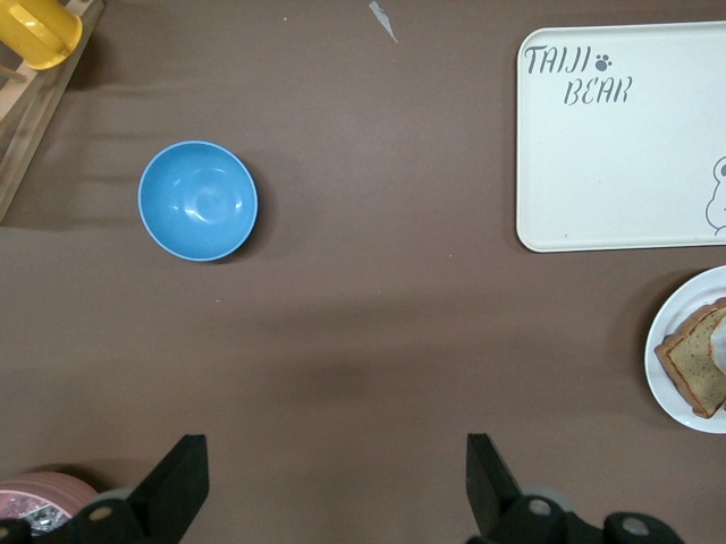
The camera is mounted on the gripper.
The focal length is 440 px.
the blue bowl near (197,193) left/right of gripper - Left.
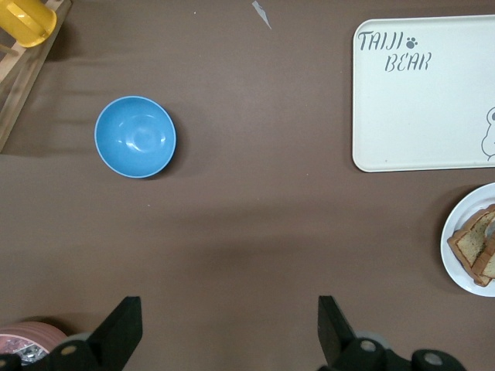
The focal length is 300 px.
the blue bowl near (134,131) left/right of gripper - Left.
